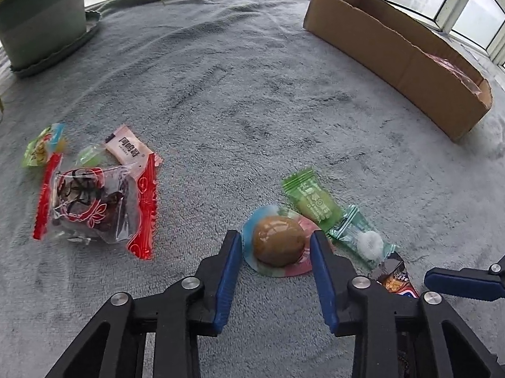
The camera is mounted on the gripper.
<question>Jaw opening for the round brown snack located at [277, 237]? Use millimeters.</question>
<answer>Measured across, the round brown snack located at [277, 237] comes to 26 mm.</answer>
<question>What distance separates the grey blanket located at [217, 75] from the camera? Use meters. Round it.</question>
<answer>The estimated depth of the grey blanket located at [217, 75] from the camera is 0.19 m.</answer>
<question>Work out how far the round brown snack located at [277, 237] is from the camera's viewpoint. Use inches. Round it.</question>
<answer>The round brown snack located at [277, 237] appears at a camera distance of 5 in.</answer>
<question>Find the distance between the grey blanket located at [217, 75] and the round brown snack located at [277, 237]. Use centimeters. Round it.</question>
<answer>The direct distance between the grey blanket located at [217, 75] and the round brown snack located at [277, 237] works out to 15 cm.</answer>
